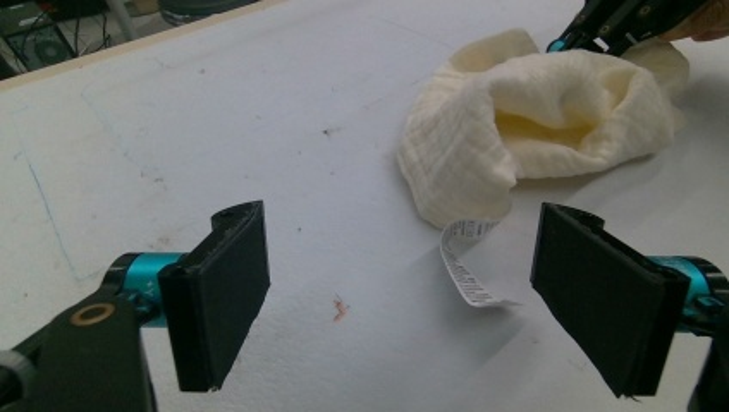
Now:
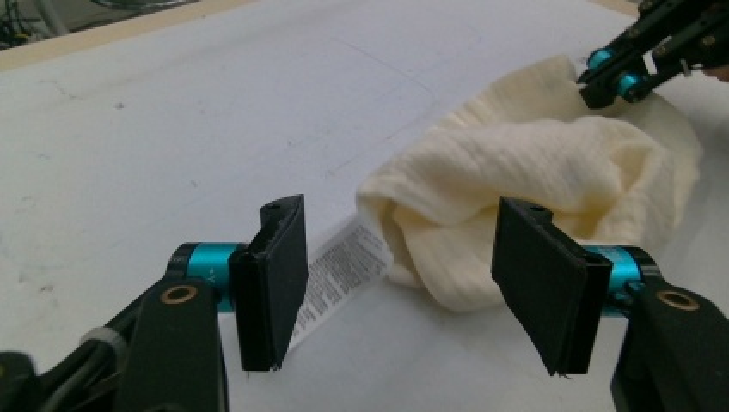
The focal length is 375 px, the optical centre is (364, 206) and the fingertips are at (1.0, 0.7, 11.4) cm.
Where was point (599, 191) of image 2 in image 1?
[585, 110]
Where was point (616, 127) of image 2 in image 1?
[599, 58]
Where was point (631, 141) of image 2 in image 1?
[615, 67]
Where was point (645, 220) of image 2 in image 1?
[623, 137]
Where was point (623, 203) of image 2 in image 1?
[604, 124]
